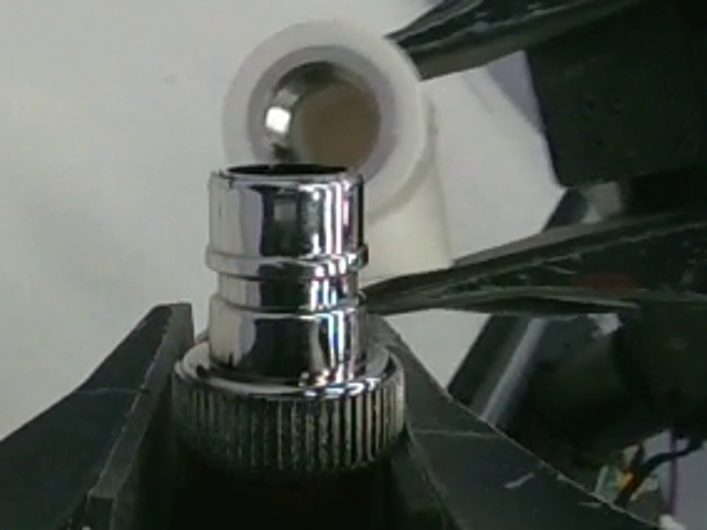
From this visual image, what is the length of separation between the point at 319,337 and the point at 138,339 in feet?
0.13

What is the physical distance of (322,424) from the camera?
99 millimetres

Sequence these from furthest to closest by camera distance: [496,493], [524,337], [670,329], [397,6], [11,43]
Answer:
1. [397,6]
2. [524,337]
3. [670,329]
4. [11,43]
5. [496,493]

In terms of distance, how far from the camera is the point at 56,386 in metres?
0.38

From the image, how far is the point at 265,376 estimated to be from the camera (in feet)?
0.33

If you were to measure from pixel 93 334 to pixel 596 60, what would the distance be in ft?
0.83

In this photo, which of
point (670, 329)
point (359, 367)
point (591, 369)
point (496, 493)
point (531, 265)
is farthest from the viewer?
point (591, 369)

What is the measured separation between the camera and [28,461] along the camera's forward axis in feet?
0.29

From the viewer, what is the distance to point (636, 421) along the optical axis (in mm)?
552

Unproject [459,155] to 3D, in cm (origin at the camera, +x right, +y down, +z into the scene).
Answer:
(7.3, -7.8, 69.5)

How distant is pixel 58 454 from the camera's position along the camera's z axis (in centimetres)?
9.0

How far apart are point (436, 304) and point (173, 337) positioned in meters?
0.10

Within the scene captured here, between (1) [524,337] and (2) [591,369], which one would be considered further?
(1) [524,337]

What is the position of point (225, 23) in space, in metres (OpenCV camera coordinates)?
(-0.079, -0.148, 0.584)

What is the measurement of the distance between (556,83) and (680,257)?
0.219 ft

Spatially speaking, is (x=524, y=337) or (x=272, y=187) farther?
(x=524, y=337)

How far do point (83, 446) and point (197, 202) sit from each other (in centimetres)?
40.7

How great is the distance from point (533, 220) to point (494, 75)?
15.0 cm

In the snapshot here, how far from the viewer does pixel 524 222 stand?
709mm

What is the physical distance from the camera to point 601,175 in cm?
24.7

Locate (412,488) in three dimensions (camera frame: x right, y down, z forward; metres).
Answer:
(0.005, 0.020, 0.088)

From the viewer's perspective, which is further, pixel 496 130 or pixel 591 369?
pixel 496 130

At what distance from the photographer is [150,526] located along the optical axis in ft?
0.33
